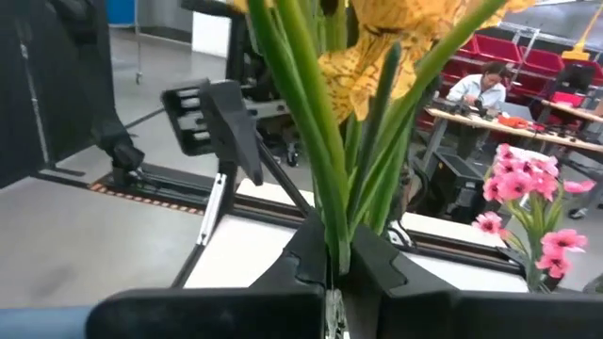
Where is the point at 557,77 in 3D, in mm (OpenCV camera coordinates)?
(3045, -1122, 3615)

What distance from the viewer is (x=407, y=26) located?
0.248ft

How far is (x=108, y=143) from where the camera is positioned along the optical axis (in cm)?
63.6

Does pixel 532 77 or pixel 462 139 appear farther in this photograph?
pixel 532 77

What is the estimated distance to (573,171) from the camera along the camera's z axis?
12.292ft

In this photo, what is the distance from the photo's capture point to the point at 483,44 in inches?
146.63

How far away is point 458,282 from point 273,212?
436 millimetres

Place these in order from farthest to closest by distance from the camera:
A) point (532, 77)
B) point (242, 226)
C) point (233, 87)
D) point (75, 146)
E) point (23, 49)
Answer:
point (532, 77)
point (75, 146)
point (23, 49)
point (242, 226)
point (233, 87)

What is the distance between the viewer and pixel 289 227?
70.8cm

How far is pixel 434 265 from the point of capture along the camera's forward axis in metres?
0.685

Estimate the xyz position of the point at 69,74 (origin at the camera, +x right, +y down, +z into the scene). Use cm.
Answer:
(-167.9, -69.2, 216.3)

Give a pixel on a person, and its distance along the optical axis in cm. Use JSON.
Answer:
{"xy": [480, 85], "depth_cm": 296.7}

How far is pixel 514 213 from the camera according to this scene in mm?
357

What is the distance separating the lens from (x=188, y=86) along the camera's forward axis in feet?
0.695

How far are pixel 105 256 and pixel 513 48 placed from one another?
458.5cm

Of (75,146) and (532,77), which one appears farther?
(532,77)

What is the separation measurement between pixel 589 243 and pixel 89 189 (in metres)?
4.082

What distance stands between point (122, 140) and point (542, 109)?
433.2cm
